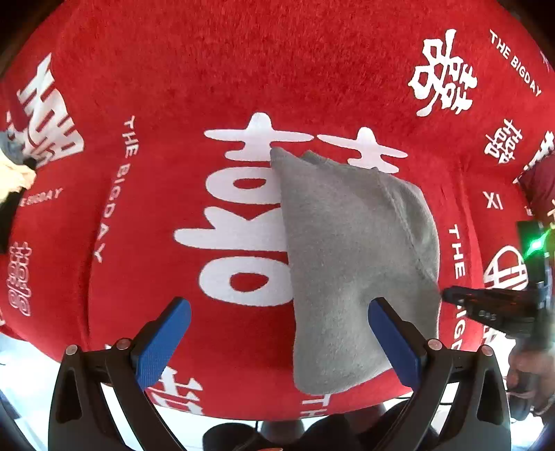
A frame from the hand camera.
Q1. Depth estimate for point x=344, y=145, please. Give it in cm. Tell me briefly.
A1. Looking through the camera, point x=344, y=145 is about 34.6 centimeters away.

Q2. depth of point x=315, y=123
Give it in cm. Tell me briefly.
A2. From the viewpoint of this photo, point x=315, y=123 is 34.5 centimeters away.

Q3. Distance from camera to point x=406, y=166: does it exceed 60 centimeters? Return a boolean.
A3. false

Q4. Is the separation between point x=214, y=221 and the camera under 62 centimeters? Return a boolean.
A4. true

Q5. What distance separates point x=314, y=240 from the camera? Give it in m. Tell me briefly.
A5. The depth of point x=314, y=240 is 0.218 meters.

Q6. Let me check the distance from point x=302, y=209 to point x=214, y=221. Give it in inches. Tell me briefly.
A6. The estimated distance from point x=214, y=221 to point x=302, y=209 is 4.9 inches.

